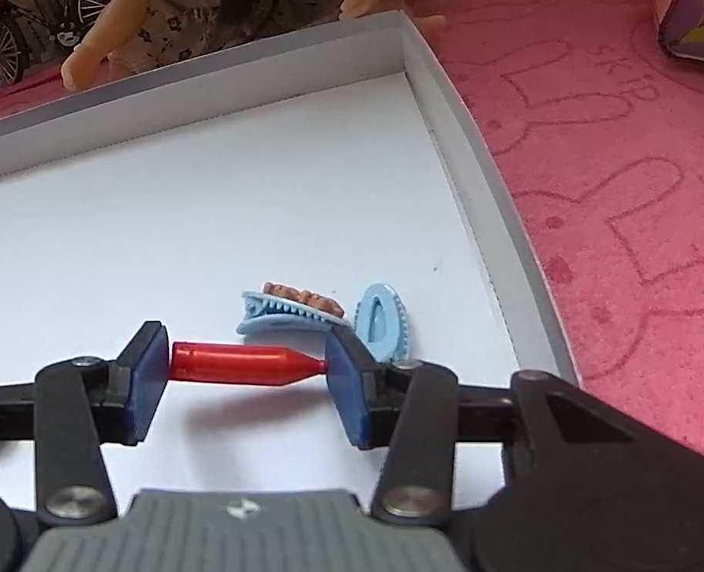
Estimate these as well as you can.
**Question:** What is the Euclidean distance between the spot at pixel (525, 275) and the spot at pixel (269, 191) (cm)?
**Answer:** 12.1 cm

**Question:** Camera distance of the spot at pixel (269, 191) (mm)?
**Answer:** 233 mm

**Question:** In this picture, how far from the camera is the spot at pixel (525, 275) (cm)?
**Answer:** 15.1 cm

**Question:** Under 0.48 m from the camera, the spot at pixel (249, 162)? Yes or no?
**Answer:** Yes

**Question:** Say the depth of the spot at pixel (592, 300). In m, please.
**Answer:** 0.179 m

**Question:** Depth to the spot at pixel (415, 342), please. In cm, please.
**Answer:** 18.0 cm

